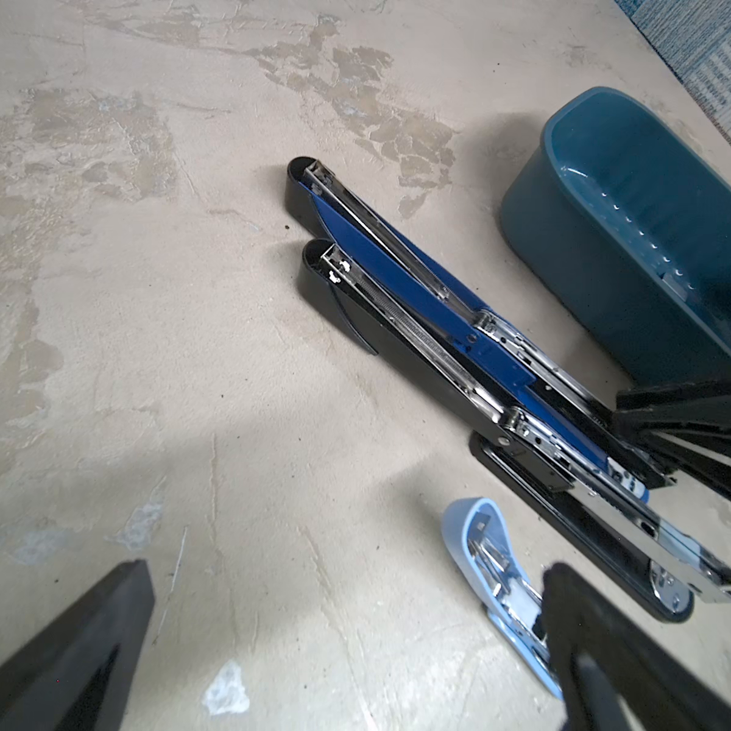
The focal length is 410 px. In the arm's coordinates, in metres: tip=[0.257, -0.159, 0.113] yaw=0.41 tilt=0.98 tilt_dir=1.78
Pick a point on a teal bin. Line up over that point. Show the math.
Teal bin: pixel (640, 285)
Spot straight below the gripper: (273, 586)
Gap right in the picture ≈ 0.204 m
Gap up in the picture ≈ 0.150 m
Picture right, in the arm's axes = (cos(yaw), sin(yaw)) = (cos(0.41), sin(0.41)) = (0.917, 0.399)
Picture up, in the arm's axes = (-sin(yaw), cos(yaw)) = (-0.399, 0.917)
Move = gap right × picture right + gap up × picture up = 0.204 × (0.917, 0.399) + 0.150 × (-0.399, 0.917) = (0.127, 0.219) m
Target = tip + move = (0.257, -0.159) + (0.127, 0.219) = (0.384, 0.060) m
Distance to move = √(0.127² + 0.219²) = 0.253 m
Lined up already (within 0.02 m)? 0.253 ≥ 0.02, so no
